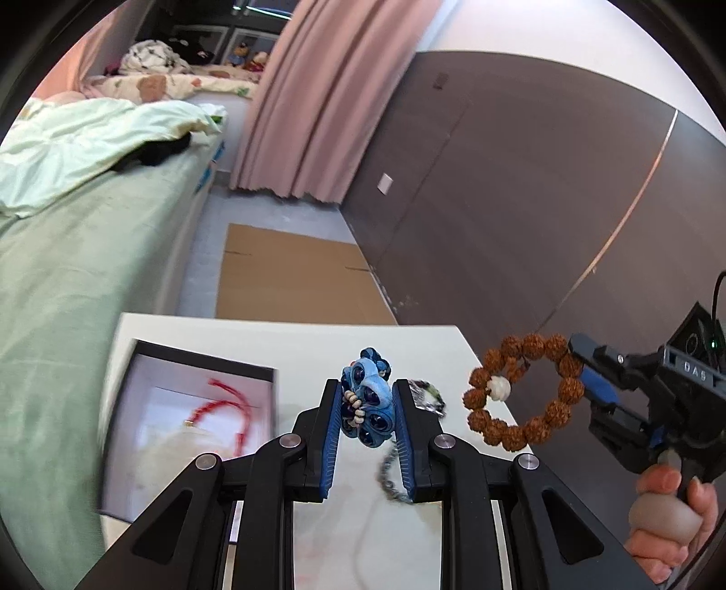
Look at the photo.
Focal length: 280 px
depth to pixel <292, 170>: 53.3 inches
pixel <266, 256>/pixel <425, 504> farther from lens: Pixel <266, 256>
distance from camera to pixel <467, 504>: 1.9 inches
more distant: pixel <398, 491> or pixel <527, 303>: Pixel <527, 303>
viewer distance to pixel <226, 236>: 42.5 inches
Euclidean pixel <527, 303>–pixel <467, 504>: 28.6 inches
direct distance pixel <266, 256>–pixel <292, 170>: 24.1 inches
